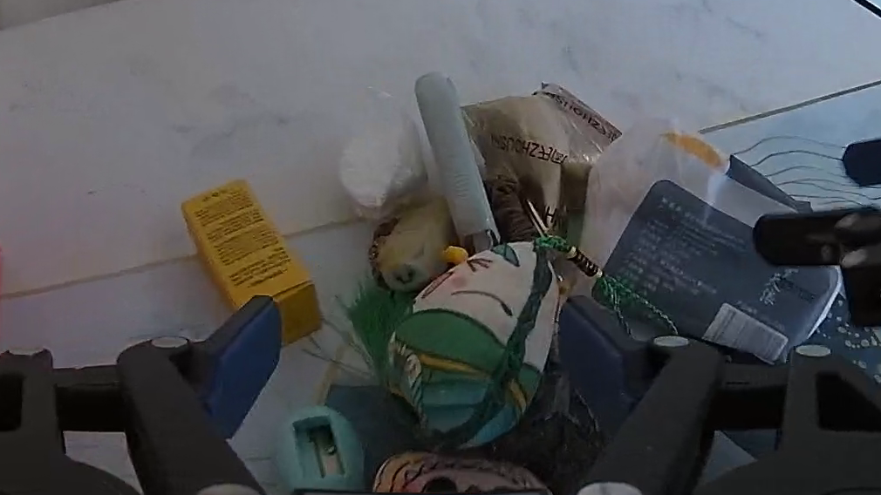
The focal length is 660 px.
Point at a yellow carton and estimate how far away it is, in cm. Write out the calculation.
Pixel: (250, 257)
Opposite edges: (216, 287), (286, 244)
Apparent span = √((286 - 216)² + (287 - 244)²) = 82 px
Actual span ≈ 3.2 cm
Distance from the camera = focal length × actual span / apparent span = 660 × 3.2 / 82 = 25.8 cm
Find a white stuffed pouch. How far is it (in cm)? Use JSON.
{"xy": [480, 340], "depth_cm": 17.0}
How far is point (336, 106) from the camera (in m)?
0.375
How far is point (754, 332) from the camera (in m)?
0.225
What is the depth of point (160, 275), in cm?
27.6
